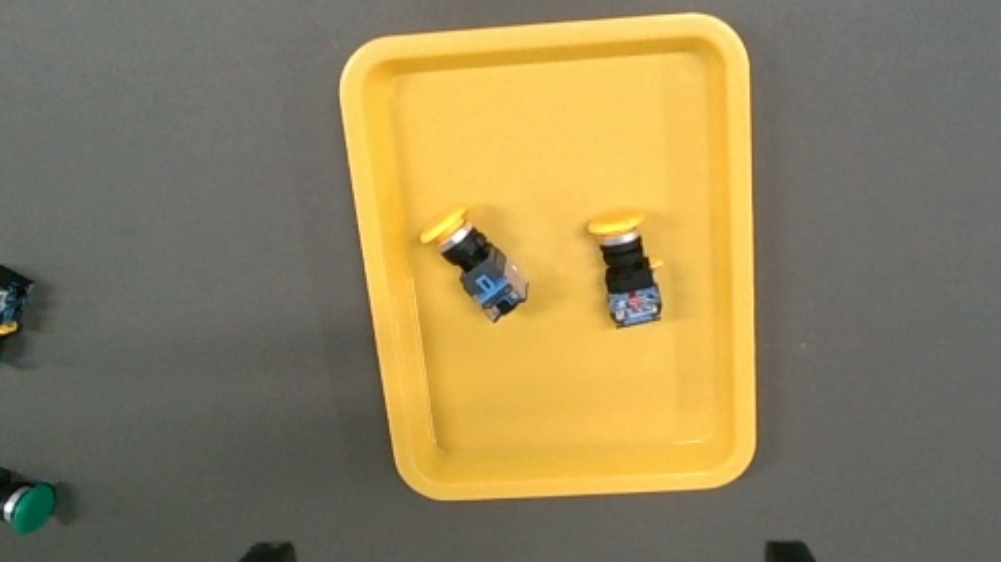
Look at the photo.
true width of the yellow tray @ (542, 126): 0.26 meters
